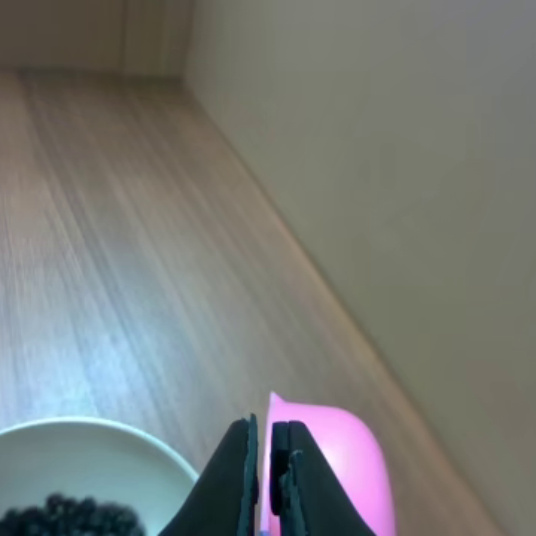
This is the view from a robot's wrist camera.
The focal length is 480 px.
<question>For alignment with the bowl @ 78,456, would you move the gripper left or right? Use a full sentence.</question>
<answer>The side of the gripper that the bowl @ 78,456 is on is the left.</answer>
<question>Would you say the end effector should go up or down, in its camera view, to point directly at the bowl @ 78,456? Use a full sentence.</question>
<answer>In my own camera frame, to point at the bowl @ 78,456 I have to go down.</answer>
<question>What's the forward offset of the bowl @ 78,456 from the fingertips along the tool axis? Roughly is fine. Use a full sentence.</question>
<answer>The remaining forward travel before the fingers are even with the bowl @ 78,456 is 5 inches.</answer>
